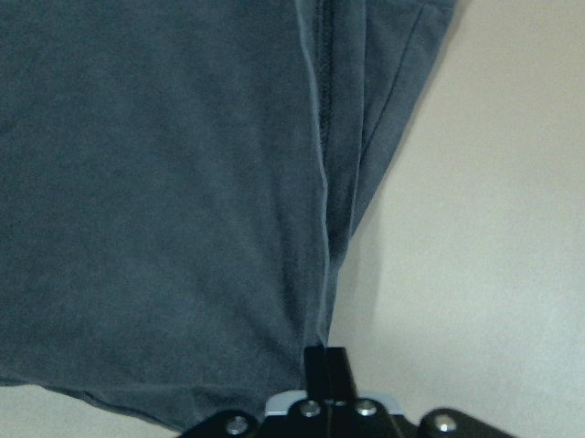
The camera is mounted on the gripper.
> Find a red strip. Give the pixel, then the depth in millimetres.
The camera can't see the red strip from here.
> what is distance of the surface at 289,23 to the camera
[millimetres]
Roughly 203 mm from the viewpoint.
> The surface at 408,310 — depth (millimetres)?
Depth: 200 mm.
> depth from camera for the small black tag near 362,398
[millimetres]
I can't tell, because I don't see any small black tag.
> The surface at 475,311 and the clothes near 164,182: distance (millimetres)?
It comes to 157 mm.
